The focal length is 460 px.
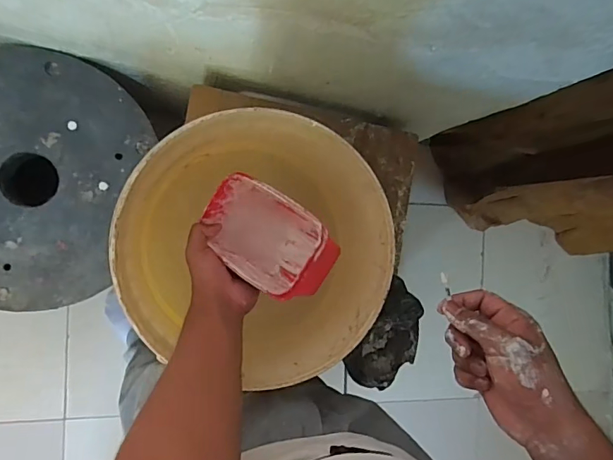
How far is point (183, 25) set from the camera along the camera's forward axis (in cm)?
67.8

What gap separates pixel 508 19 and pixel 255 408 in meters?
0.518

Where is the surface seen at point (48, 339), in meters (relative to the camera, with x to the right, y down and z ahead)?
(-0.674, 0.287, 1.196)

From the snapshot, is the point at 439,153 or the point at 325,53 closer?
the point at 325,53

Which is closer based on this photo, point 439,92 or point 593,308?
point 439,92

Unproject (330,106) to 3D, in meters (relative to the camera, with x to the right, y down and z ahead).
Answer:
(0.048, -0.247, 0.913)

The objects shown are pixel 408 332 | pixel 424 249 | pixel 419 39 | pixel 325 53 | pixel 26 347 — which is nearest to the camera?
pixel 419 39

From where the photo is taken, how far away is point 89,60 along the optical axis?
893 mm

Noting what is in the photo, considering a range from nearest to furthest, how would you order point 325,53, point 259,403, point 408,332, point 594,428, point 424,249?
point 594,428, point 259,403, point 325,53, point 408,332, point 424,249

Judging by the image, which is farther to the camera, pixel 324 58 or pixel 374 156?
pixel 374 156

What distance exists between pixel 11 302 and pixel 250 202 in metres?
0.577

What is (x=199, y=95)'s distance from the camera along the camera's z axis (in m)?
0.820

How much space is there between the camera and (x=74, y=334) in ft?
3.981

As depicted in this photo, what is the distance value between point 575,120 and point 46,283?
105.8 cm

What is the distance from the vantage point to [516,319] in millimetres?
381

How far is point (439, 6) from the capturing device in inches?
19.83

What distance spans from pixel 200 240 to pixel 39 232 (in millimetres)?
513

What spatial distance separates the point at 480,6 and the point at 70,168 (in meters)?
0.761

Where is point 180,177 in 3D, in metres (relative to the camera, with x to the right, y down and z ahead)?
(-0.176, -0.074, 0.642)

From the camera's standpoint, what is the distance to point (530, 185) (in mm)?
1092

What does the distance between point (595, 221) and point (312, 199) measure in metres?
0.994

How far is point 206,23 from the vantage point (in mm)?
652

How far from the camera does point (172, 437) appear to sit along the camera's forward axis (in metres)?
0.329
